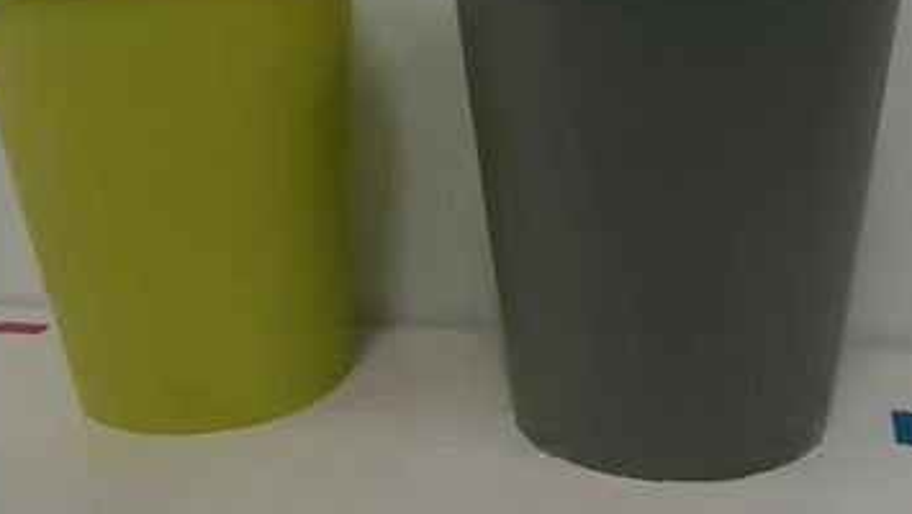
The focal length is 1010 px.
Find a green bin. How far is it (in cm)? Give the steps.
Position in the image: (175, 204)
Edges: (21, 214), (349, 193)
Span in the image = √((349 − 21)² + (214 − 193)²) = 329 px
Physical span ≈ 16.7 cm
Depth = focal length × physical span ÷ span in the image = 1010 × 16.7 ÷ 329 = 51.3 cm
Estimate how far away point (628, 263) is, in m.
0.414
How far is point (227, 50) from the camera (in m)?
0.448
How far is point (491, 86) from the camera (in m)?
0.425
